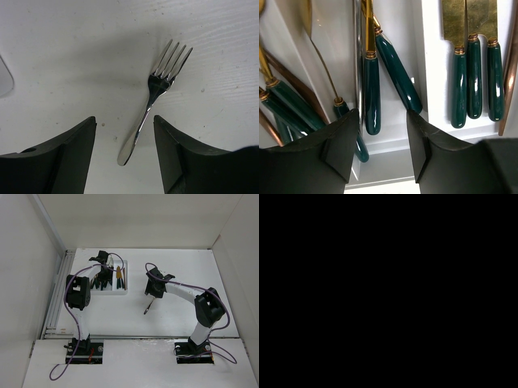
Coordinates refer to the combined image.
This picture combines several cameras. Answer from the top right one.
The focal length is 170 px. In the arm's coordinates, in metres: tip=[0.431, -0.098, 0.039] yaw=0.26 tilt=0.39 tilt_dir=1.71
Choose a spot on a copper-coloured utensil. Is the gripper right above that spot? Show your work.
Copper-coloured utensil: pixel (511, 62)
Spot straight below the gripper: (381, 107)
Error right in the picture ≈ 0.113 m
Error up in the picture ≈ 0.041 m
Picture right, in the arm's axes = (cos(yaw), sin(yaw)) = (cos(0.26), sin(0.26)) = (0.966, 0.257)
Picture up, in the arm's axes = (-sin(yaw), cos(yaw)) = (-0.257, 0.966)
Move = error right · picture right + error up · picture up = 0.113 · (0.966, 0.257) + 0.041 · (-0.257, 0.966) = (0.099, 0.069) m
Target = tip + move = (0.431, -0.098) + (0.099, 0.069) = (0.530, -0.029) m
Length of the move = √(0.099² + 0.069²) = 0.121 m
Lined up (within 0.02 m)? 0.121 ≥ 0.02, so no
